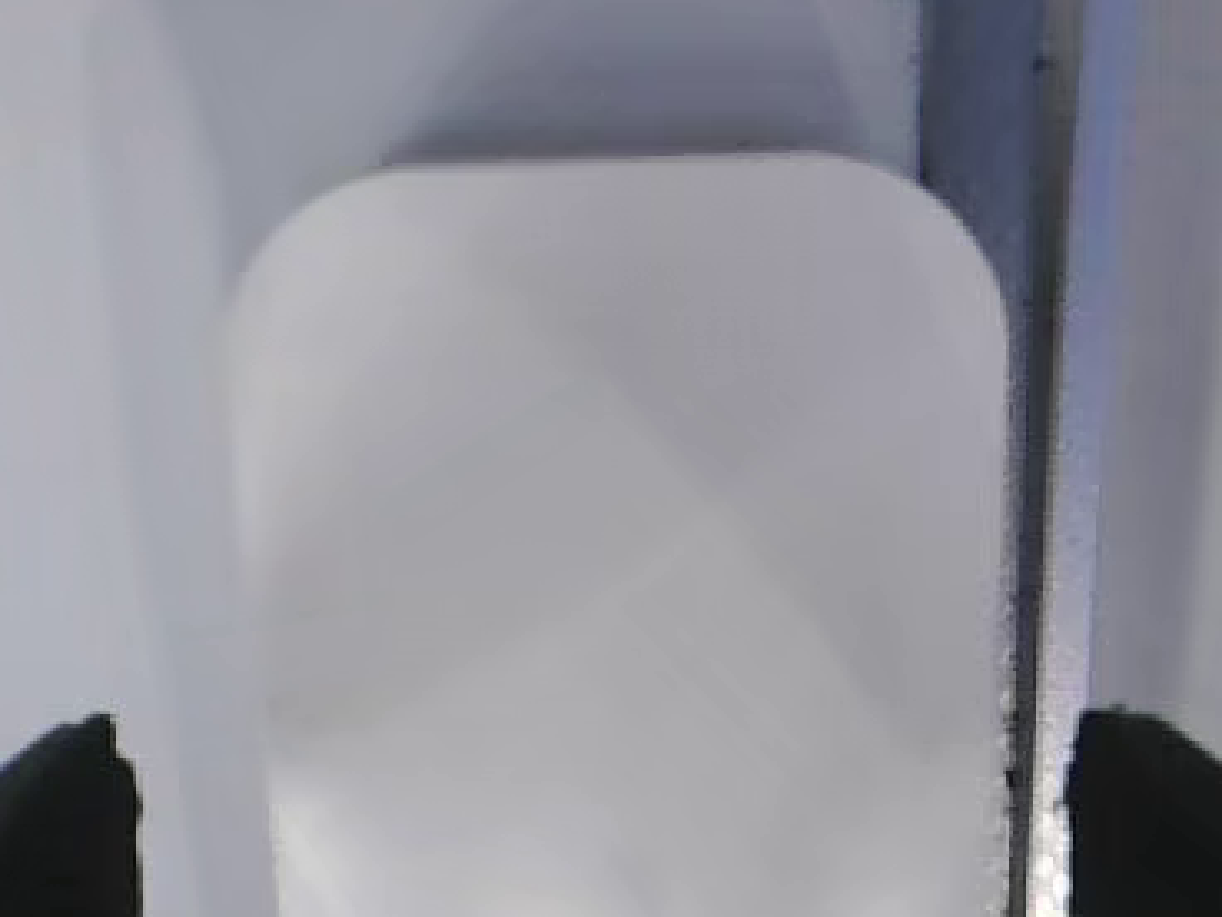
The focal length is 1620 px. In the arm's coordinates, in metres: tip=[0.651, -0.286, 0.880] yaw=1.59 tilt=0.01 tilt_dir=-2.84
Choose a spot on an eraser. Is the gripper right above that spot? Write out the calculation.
Eraser: at (609, 403)
Spot straight below the gripper: (592, 643)
Gap right in the picture: about 0.001 m
Gap up in the picture: about 0.023 m
Picture right, in the arm's axes = (cos(yaw), sin(yaw)) = (cos(1.59), sin(1.59)) = (-0.019, 1.000)
Picture up, in the arm's axes = (-sin(yaw), cos(yaw)) = (-1.000, -0.019)
Move = gap right * picture right + gap up * picture up = 0.001 * (-0.019, 1.000) + 0.023 * (-1.000, -0.019) = (-0.023, 0.001) m
Goal = tip + move = (0.651, -0.286) + (-0.023, 0.001) = (0.628, -0.285) m
Length of the move = sqrt((-0.023)^2 + 0.001^2) = 0.023 m
Lined up (within 0.02 m)? 0.023 >= 0.02, so no
